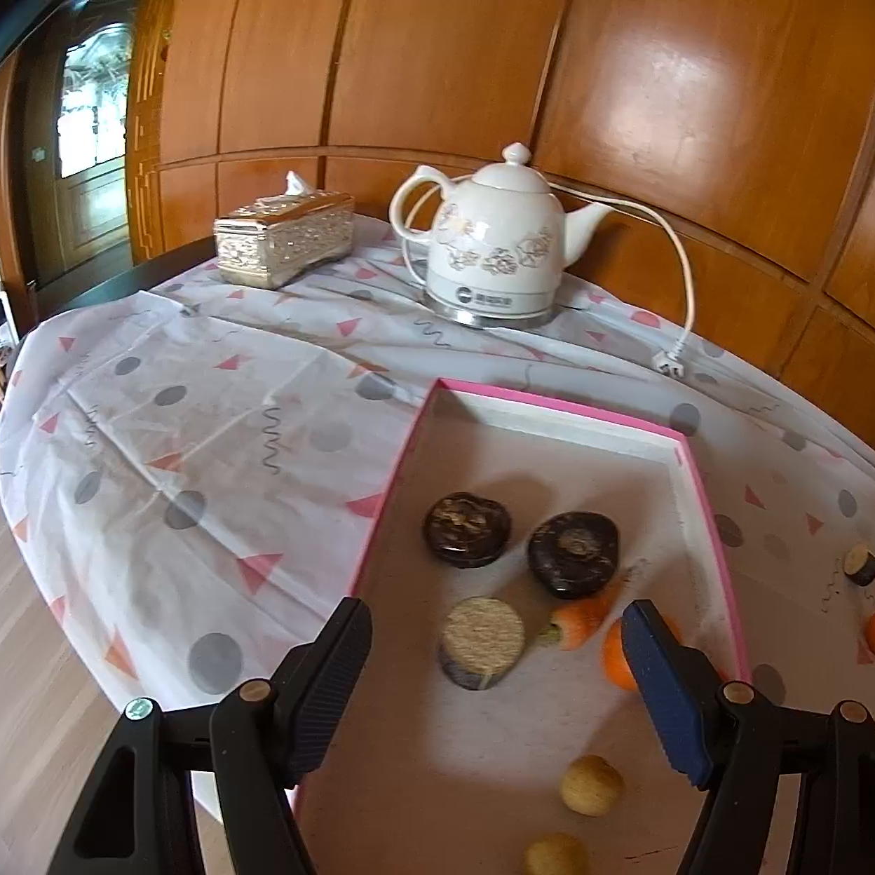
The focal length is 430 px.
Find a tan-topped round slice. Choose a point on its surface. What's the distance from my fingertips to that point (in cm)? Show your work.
Where the fingertips would meet: at (494, 599), depth ≈ 13.1 cm
Tan-topped round slice: at (483, 642), depth ≈ 16.4 cm
Ahead = object depth - fingertip depth = 16.4 - 13.1 = 3.3 cm
Right of the fingertips ≈ -0.4 cm
Down from the fingertips ≈ 2.7 cm
Distance = √(ahead² + right² + down²) = √(3.3² + (-0.4)² + 2.7²) = 4.3 cm
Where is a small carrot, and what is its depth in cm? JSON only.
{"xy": [580, 621], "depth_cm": 18.4}
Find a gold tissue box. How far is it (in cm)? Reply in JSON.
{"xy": [285, 235], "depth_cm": 39.9}
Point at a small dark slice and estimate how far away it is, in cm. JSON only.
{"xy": [862, 565], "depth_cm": 26.1}
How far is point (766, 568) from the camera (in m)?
0.260
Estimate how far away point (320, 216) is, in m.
0.428
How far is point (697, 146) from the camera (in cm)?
32.6
